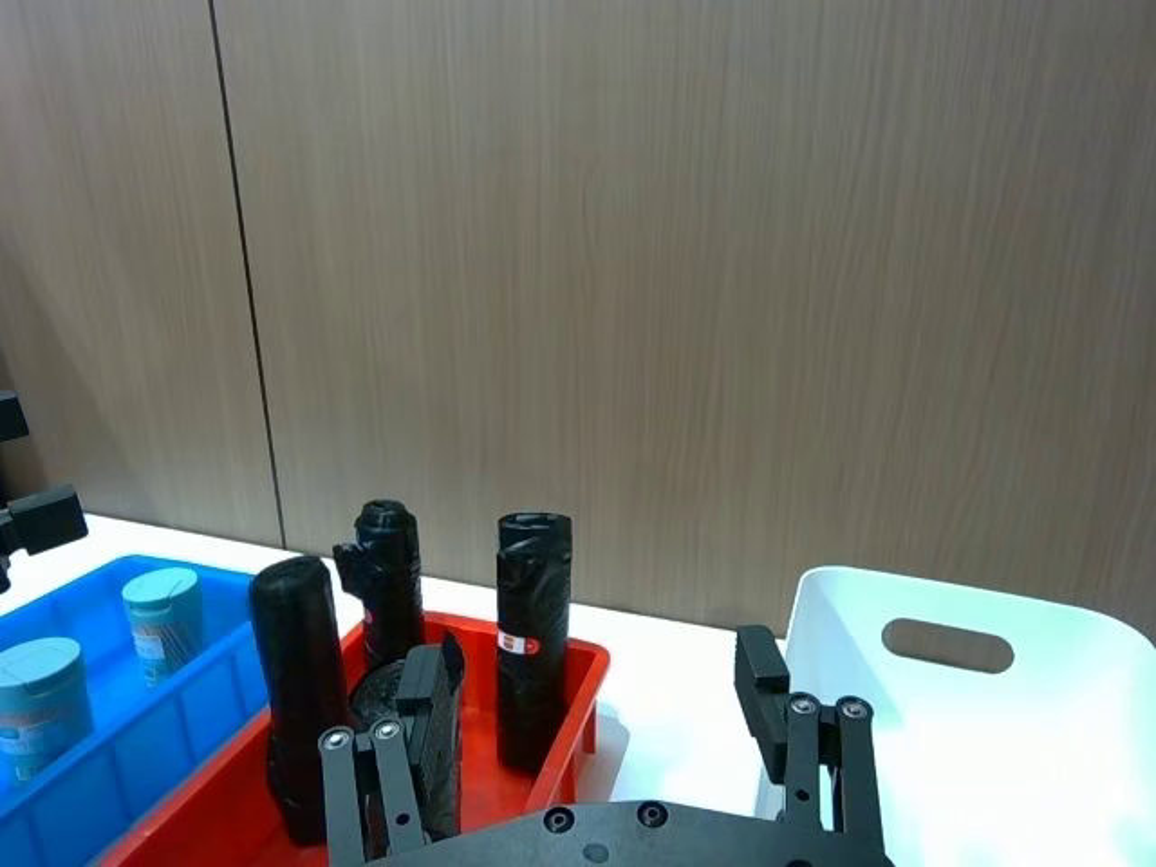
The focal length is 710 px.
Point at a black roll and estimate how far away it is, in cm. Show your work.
Pixel: (535, 542)
Endpoints: (534, 513), (534, 772)
Span in the image = 772 - 513 = 259 px
Real span ~ 16.5 cm
Distance from the camera = focal length * real span / span in the image = 710 * 16.5 / 259 = 45.2 cm
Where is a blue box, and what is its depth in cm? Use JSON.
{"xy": [150, 739], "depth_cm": 41.7}
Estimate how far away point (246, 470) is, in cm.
73.4
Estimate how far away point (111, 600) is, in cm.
56.2
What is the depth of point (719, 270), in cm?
53.6
